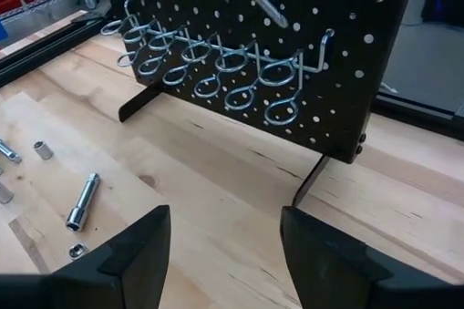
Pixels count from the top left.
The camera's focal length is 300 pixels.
| axial distance tip to the silver hook rail near <220, 66> | 21 centimetres |
| Wrist image vertical direction from the tool axis for the silver hook rail near <220, 66> | Up |
